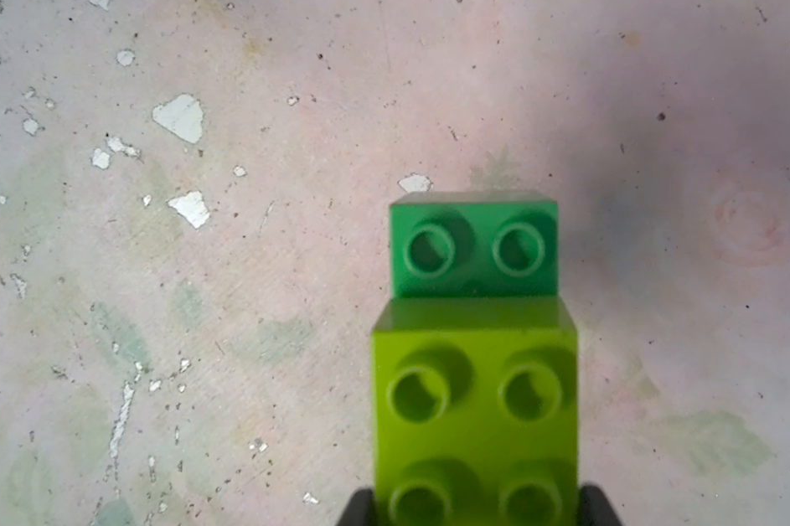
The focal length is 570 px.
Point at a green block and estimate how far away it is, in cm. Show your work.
Position in the image: (476, 364)
Opposite edges: (375, 485), (576, 484)
Span in the image = sqrt((576 - 375)**2 + (485 - 484)**2) = 201 px
True span ~ 3.0 cm
Distance from the camera = focal length * true span / span in the image = 570 * 3.0 / 201 = 8.5 cm
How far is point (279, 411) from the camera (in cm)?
24.7
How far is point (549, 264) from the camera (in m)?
0.102
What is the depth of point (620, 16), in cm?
23.9
